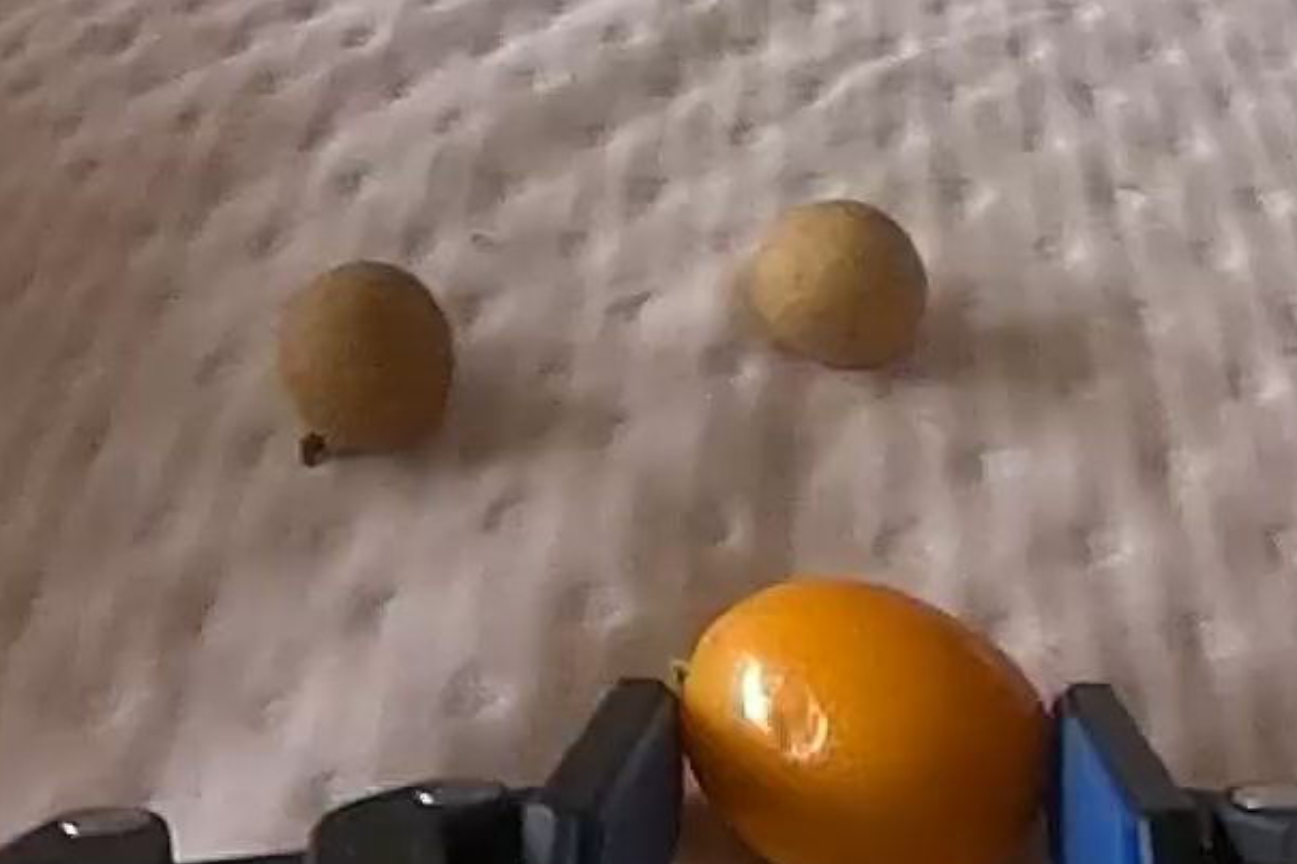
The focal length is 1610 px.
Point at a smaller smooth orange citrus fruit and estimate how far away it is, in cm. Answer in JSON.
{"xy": [865, 740], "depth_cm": 14.2}
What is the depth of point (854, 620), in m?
0.150
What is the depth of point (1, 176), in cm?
25.5
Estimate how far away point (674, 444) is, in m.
0.215
